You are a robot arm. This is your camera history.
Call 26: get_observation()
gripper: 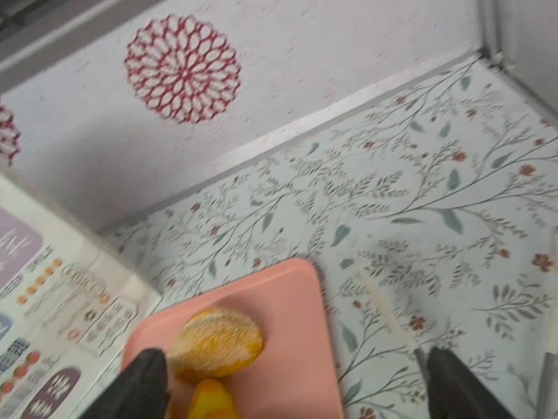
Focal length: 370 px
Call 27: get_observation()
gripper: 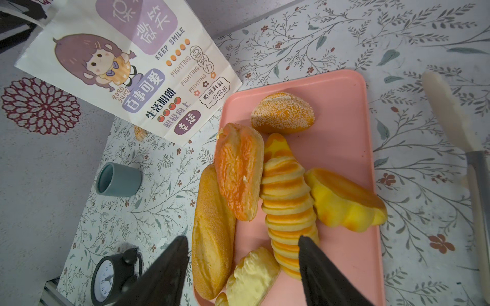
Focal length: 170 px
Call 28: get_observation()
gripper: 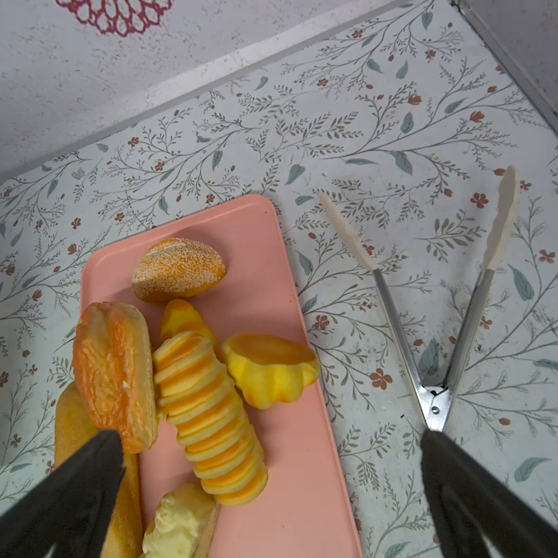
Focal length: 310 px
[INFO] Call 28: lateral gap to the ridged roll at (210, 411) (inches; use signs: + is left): 1.9
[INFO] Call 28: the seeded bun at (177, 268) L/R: left
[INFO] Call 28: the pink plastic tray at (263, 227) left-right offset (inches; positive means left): 0.2
